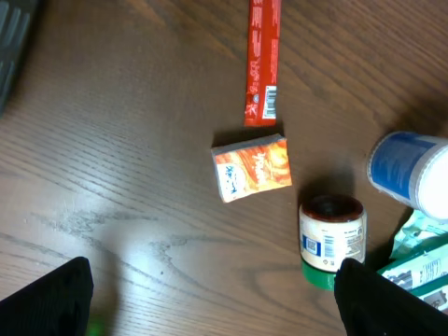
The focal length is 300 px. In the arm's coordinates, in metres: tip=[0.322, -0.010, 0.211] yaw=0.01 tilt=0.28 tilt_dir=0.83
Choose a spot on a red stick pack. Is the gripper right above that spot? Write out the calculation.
Red stick pack: at (266, 110)
Spot straight below the gripper: (168, 147)
Gap right in the image ~ 0.097 m
Gap up in the image ~ 0.037 m
Image right, in the arm's axes = (cos(yaw), sin(yaw)) = (cos(0.01), sin(0.01)) = (1.000, 0.010)
Image up, in the arm's axes = (-sin(yaw), cos(yaw)) = (-0.010, 1.000)
Move = gap right * image right + gap up * image up = 0.097 * (1.000, 0.010) + 0.037 * (-0.010, 1.000) = (0.097, 0.038) m
New position = tip + move = (0.322, -0.010) + (0.097, 0.038) = (0.419, 0.028) m
Length of the move = sqrt(0.097**2 + 0.038**2) = 0.104 m
Lined up (within 0.02 m)? 0.104 >= 0.02, so no
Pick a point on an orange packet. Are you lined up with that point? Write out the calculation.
Orange packet: at (251, 163)
Spot straight below the gripper: (168, 147)
Gap right in the image ~ 0.078 m
Gap up in the image ~ -0.013 m
Image right, in the arm's axes = (cos(yaw), sin(yaw)) = (cos(0.01), sin(0.01)) = (1.000, 0.010)
Image up, in the arm's axes = (-sin(yaw), cos(yaw)) = (-0.010, 1.000)
Move = gap right * image right + gap up * image up = 0.078 * (1.000, 0.010) + (-0.013) * (-0.010, 1.000) = (0.078, -0.012) m
New position = tip + move = (0.322, -0.010) + (0.078, -0.012) = (0.400, -0.022) m
Length of the move = sqrt(0.078**2 + (-0.012)**2) = 0.079 m
Lined up (within 0.02 m)? 0.079 >= 0.02, so no
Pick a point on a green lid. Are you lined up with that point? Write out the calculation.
Green lid: at (319, 278)
Spot straight below the gripper: (168, 147)
Gap right in the image ~ 0.153 m
Gap up in the image ~ -0.137 m
Image right, in the arm's axes = (cos(yaw), sin(yaw)) = (cos(0.01), sin(0.01)) = (1.000, 0.010)
Image up, in the arm's axes = (-sin(yaw), cos(yaw)) = (-0.010, 1.000)
Move = gap right * image right + gap up * image up = 0.153 * (1.000, 0.010) + (-0.137) * (-0.010, 1.000) = (0.154, -0.135) m
New position = tip + move = (0.322, -0.010) + (0.154, -0.135) = (0.476, -0.145) m
Length of the move = sqrt(0.154**2 + (-0.135)**2) = 0.205 m
Lined up (within 0.02 m)? 0.205 >= 0.02, so no
